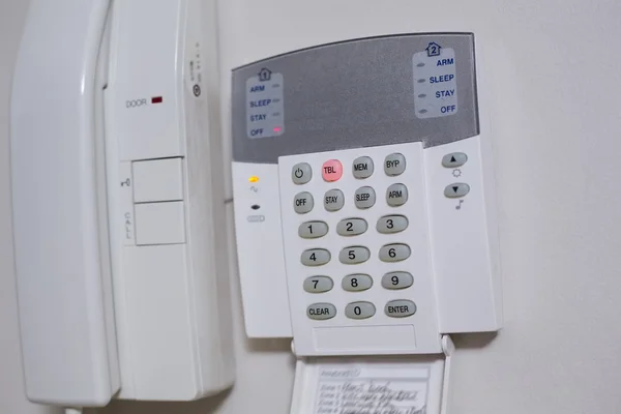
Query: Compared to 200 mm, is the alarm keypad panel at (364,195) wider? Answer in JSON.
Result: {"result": false}
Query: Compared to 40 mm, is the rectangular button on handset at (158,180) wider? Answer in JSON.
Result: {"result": false}
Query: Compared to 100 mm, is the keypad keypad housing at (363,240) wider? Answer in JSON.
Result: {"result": false}
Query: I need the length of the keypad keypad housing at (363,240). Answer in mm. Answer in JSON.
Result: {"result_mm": 87}
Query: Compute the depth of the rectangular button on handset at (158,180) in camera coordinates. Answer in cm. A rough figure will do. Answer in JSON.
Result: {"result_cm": 49}
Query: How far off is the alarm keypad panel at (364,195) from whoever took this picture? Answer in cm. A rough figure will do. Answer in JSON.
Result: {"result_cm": 47}
